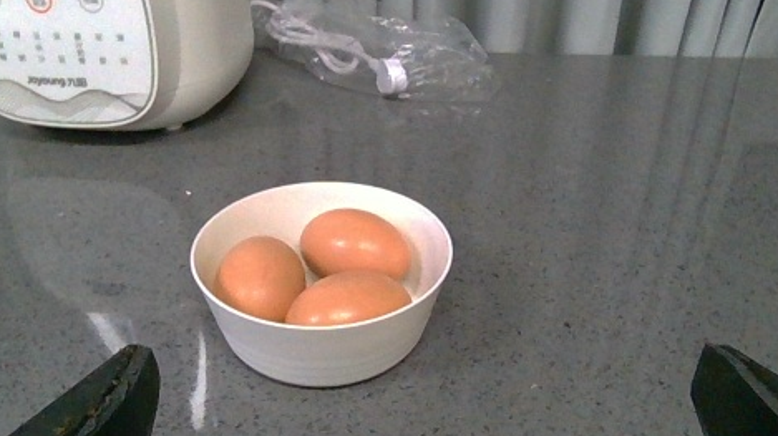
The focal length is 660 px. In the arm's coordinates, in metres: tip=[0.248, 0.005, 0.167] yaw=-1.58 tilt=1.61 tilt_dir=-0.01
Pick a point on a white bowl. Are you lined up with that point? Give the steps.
White bowl: at (355, 352)
Spot straight below the gripper: below the picture
Error right in the picture ≈ -0.013 m
Error up in the picture ≈ 0.135 m
Picture right, in the arm's axes = (cos(yaw), sin(yaw)) = (cos(-1.58), sin(-1.58)) = (-0.009, -1.000)
Picture up, in the arm's axes = (-sin(yaw), cos(yaw)) = (1.000, -0.009)
Move = error right × picture right + error up × picture up = -0.013 × (-0.009, -1.000) + 0.135 × (1.000, -0.009) = (0.135, 0.012) m
Target = tip + move = (0.248, 0.005) + (0.135, 0.012) = (0.383, 0.017) m
Distance to move = √(0.135² + 0.012²) = 0.136 m
Lined up (within 0.02 m)? 0.136 ≥ 0.02, so no
